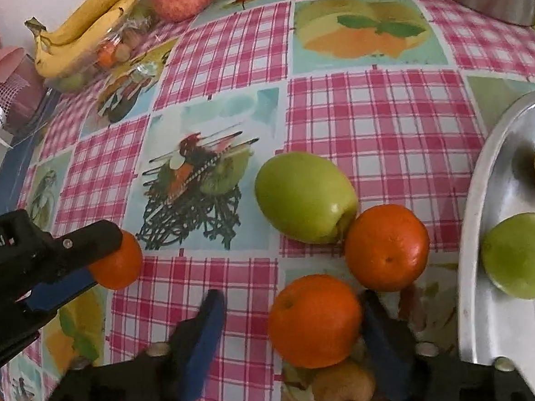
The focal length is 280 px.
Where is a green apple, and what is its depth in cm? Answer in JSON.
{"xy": [305, 196], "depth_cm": 11.4}
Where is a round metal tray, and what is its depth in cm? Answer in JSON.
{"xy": [487, 166], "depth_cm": 9.7}
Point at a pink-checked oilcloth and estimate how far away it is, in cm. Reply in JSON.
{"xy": [382, 129], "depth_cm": 15.0}
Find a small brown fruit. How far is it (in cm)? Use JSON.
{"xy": [343, 385], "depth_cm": 9.9}
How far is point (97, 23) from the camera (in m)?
0.22
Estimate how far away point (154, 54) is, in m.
0.25
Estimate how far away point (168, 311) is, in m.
0.15
